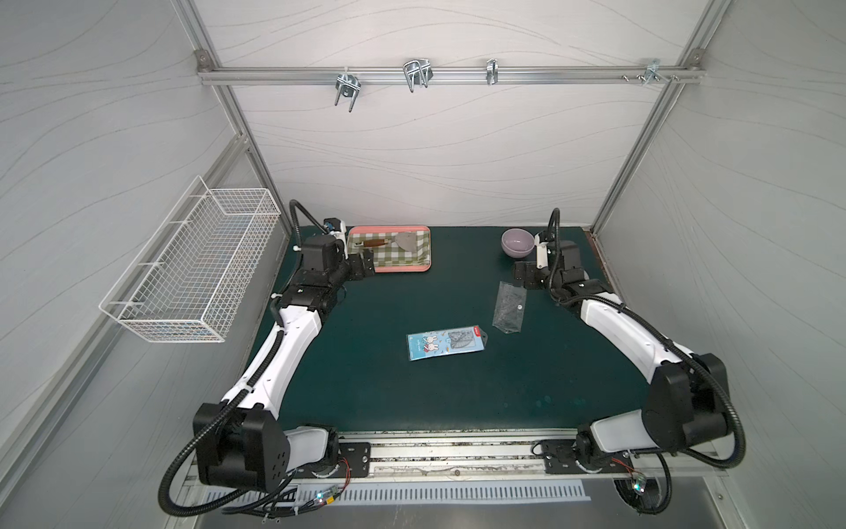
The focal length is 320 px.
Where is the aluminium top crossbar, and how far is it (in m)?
(206, 75), 0.781 m
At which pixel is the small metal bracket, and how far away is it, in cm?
(492, 76), 79.4 cm
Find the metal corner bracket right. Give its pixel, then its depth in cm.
(653, 67), 77.8 cm
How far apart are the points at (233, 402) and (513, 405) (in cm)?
65.9
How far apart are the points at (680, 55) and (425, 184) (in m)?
0.767
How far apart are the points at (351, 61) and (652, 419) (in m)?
0.963
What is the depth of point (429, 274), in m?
1.110
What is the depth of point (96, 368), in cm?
51.0
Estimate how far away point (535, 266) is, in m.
0.794
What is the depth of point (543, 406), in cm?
83.5
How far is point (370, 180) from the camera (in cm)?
109.1
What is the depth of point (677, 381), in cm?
43.0
